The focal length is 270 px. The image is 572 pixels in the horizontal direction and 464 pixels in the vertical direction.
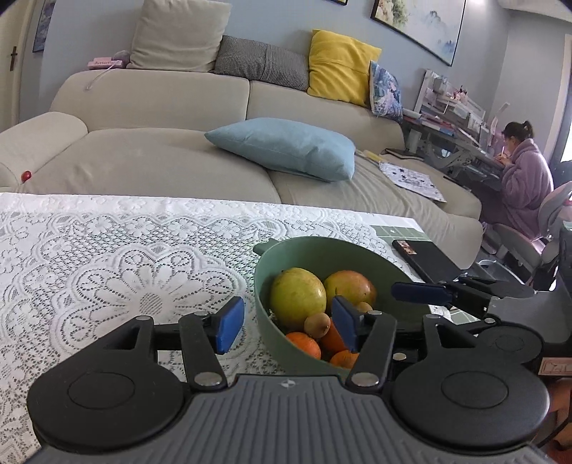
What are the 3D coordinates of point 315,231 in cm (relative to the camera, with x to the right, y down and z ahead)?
(5.4, -1.4, 51.9)

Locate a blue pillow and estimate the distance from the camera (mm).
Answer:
[286, 148], 723 mm

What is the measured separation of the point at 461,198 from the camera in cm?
102.0

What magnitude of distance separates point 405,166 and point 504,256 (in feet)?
4.446

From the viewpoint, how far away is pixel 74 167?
506 millimetres

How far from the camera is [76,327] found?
21.0cm

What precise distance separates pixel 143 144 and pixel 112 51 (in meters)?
0.792

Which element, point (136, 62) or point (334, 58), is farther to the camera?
point (334, 58)

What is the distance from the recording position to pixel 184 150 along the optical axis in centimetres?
70.9

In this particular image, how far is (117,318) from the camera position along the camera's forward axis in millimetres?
243

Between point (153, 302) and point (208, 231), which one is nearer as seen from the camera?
point (153, 302)

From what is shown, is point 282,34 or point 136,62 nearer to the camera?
point 136,62

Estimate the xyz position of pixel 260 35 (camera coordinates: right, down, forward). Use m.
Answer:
(-0.142, -1.058, 1.089)

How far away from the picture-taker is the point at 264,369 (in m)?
0.247

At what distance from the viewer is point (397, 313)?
29.3cm

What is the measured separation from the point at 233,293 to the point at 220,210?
0.729 feet

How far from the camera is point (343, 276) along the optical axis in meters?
0.312

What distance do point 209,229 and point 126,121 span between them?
0.905 metres

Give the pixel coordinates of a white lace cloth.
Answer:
(125, 271)

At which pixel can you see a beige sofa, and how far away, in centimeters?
(150, 111), 96.0 centimeters

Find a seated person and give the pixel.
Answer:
(524, 178)
